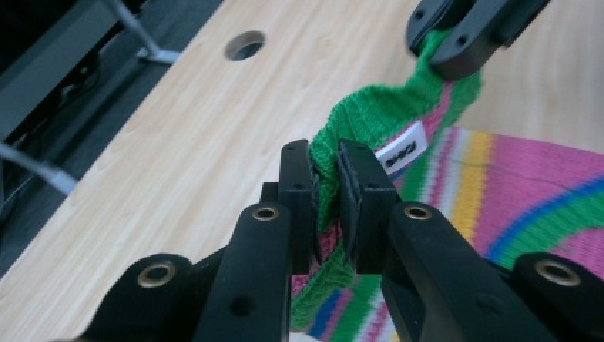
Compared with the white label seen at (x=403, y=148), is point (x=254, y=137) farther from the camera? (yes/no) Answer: yes
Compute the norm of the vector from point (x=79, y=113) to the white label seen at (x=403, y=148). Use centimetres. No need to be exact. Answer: 198 centimetres
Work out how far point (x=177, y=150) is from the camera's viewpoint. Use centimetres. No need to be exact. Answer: 30 centimetres
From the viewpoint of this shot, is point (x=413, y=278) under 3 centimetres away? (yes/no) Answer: no
